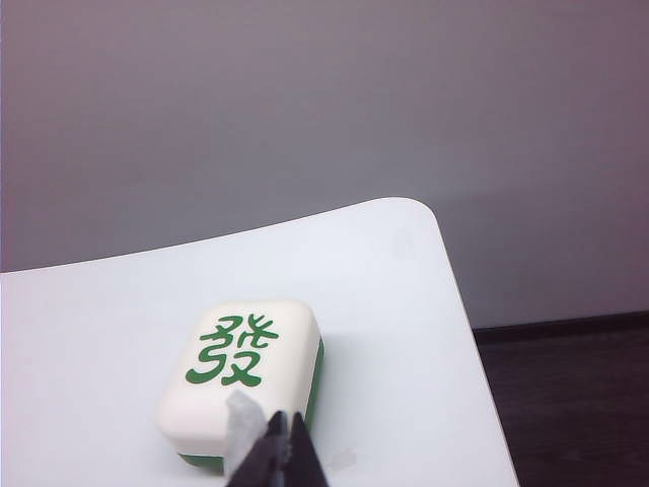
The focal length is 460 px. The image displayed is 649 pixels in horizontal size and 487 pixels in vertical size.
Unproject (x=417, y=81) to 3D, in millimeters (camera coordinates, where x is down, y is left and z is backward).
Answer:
(-254, -138, -733)

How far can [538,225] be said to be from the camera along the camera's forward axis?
937 mm

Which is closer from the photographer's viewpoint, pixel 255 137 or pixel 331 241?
pixel 331 241

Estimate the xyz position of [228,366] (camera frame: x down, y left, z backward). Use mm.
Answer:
(77, 62, -284)

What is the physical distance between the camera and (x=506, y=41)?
2.263 feet

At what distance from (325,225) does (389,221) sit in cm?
6.8

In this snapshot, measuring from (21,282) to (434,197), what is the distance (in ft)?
2.207

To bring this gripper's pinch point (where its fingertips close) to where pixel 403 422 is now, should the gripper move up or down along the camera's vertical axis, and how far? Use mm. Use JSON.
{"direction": "down", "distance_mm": 82}

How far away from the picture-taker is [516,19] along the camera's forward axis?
670 mm

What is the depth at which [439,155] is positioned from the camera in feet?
2.707

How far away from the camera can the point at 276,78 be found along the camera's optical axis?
0.730m

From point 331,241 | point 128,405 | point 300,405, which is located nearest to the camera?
point 300,405

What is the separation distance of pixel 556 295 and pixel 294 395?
3.214 ft

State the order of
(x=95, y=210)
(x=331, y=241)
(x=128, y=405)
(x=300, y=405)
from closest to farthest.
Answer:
(x=300, y=405) < (x=128, y=405) < (x=331, y=241) < (x=95, y=210)

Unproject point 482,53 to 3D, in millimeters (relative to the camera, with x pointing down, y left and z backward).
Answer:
(-286, -230, -703)

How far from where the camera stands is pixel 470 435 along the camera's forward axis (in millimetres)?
291

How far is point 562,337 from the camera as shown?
1.186 meters

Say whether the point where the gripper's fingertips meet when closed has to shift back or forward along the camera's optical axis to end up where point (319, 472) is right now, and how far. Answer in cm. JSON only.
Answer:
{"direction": "back", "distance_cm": 1.8}

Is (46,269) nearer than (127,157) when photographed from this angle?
Yes

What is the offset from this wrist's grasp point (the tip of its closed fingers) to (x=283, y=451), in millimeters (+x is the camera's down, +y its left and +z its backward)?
(2, 0, 10)

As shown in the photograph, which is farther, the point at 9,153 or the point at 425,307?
the point at 9,153

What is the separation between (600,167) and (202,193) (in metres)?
0.737

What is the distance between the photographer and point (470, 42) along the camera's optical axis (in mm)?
692

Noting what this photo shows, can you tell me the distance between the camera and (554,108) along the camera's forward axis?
0.761 m

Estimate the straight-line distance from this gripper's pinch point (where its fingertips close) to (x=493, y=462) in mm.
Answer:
229

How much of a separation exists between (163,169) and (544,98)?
0.664 m

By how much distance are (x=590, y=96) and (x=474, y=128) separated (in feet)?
0.604
